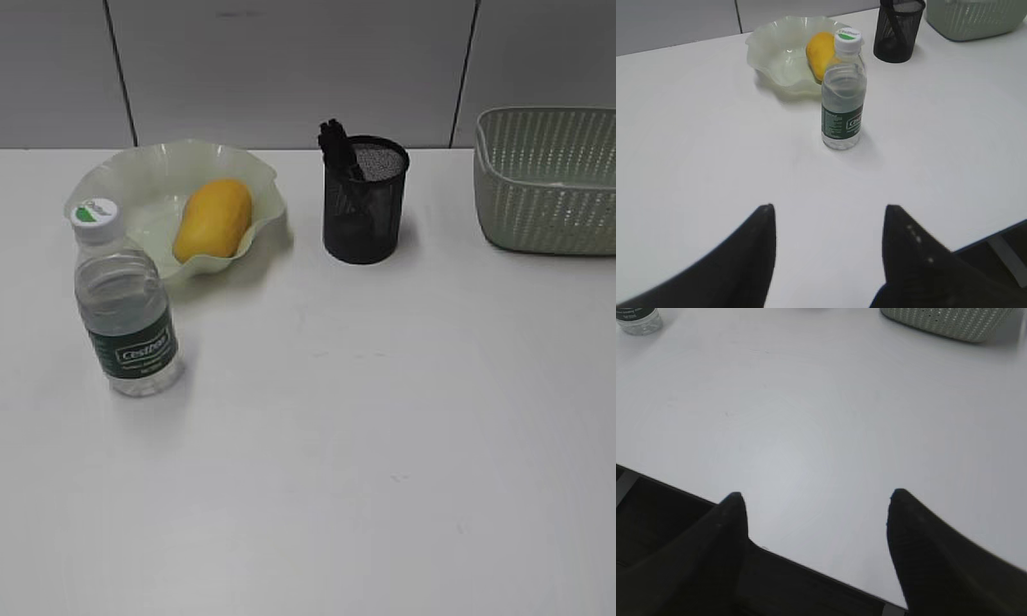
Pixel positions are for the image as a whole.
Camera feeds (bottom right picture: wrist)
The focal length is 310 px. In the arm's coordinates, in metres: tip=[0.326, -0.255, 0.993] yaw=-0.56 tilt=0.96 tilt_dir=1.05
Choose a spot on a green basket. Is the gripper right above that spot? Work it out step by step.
Green basket: at (950, 319)
Spot straight below the gripper: (828, 585)
Gap right in the image ≈ 0.170 m
Gap up in the image ≈ 0.317 m
Image right, in the arm's axes = (cos(yaw), sin(yaw)) = (cos(-0.56), sin(-0.56)) = (0.847, -0.531)
Image up, in the arm's axes = (-sin(yaw), cos(yaw)) = (0.531, 0.847)
Move = gap right · image right + gap up · image up = 0.170 · (0.847, -0.531) + 0.317 · (0.531, 0.847) = (0.312, 0.178) m
New position = tip + move = (0.326, -0.255) + (0.312, 0.178) = (0.638, -0.077) m
Distance to move = √(0.312² + 0.178²) = 0.359 m
Lined up (within 0.02 m)? 0.359 ≥ 0.02, so no
